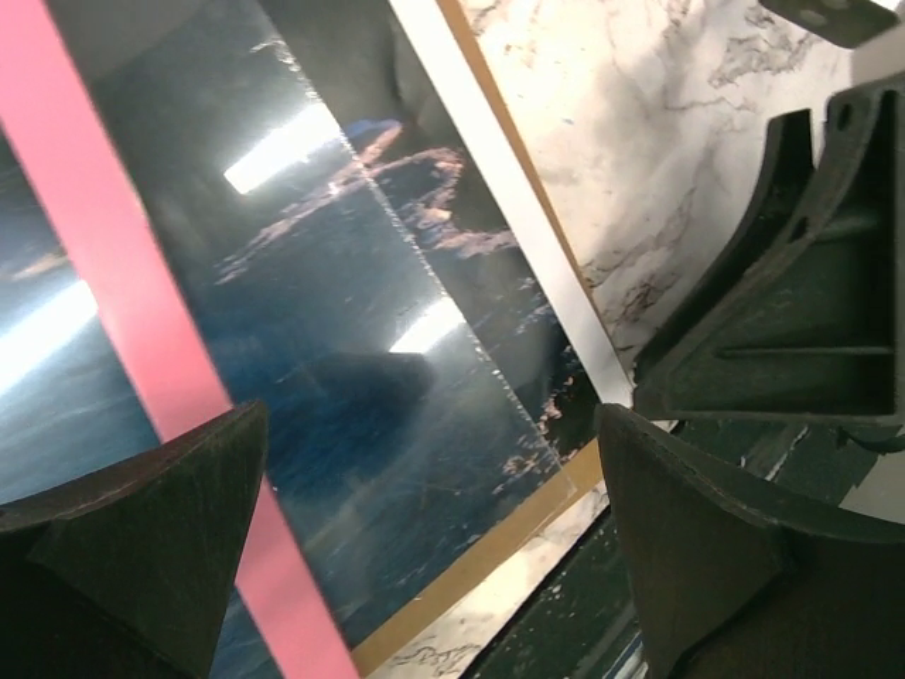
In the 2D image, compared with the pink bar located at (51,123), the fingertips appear lower.
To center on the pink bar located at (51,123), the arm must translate left.
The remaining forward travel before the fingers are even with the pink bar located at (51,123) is 6.8 cm.
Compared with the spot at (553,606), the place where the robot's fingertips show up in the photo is higher.
